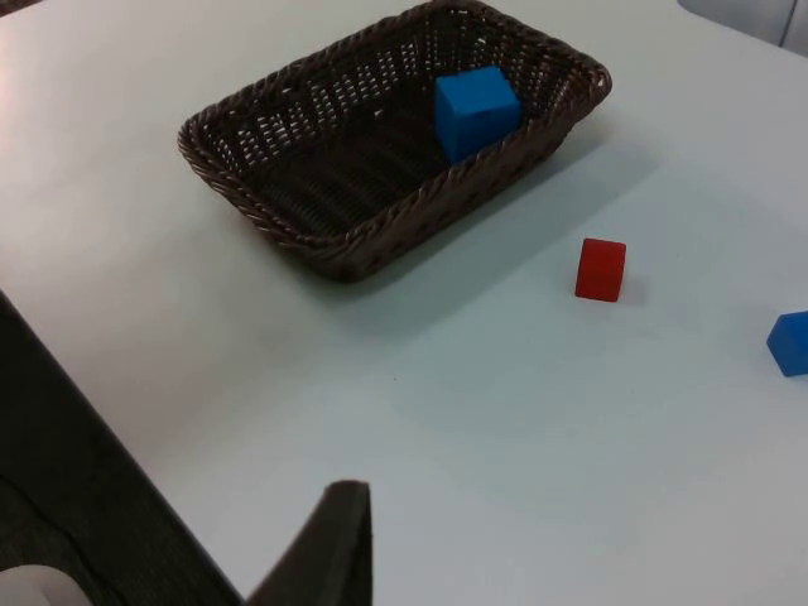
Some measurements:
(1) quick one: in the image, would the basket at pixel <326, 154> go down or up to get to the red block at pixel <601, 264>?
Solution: down
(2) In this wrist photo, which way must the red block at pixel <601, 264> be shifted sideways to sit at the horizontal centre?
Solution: left
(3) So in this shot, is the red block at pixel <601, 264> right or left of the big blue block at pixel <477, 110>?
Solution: right
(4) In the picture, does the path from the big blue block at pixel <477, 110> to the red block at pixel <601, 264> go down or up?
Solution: down
